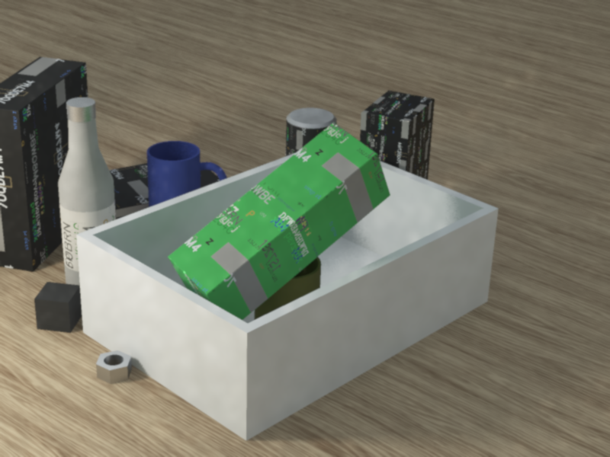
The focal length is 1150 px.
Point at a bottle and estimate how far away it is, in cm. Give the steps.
Pixel: (83, 183)
Edge pixels: (58, 192), (112, 188)
Span in pixels = √((112 − 58)² + (192 − 188)²) = 54 px
True span ≈ 5.8 cm
Depth = focal length × true span / span in pixels = 1150 × 5.8 / 54 = 123.5 cm
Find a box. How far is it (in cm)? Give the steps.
Pixel: (283, 223)
Edge pixels: (197, 294), (373, 151)
Span in pixels = √((373 − 197)² + (294 − 151)²) = 227 px
True span ≈ 22.5 cm
Depth = focal length × true span / span in pixels = 1150 × 22.5 / 227 = 114.0 cm
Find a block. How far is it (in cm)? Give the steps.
Pixel: (58, 307)
Edge pixels: (55, 330), (60, 283)
Span in pixels = √((60 − 55)² + (330 − 283)²) = 47 px
True span ≈ 5.2 cm
Depth = focal length × true span / span in pixels = 1150 × 5.2 / 47 = 127.2 cm
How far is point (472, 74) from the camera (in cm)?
203.4
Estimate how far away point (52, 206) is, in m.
1.38
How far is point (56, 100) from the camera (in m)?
1.35
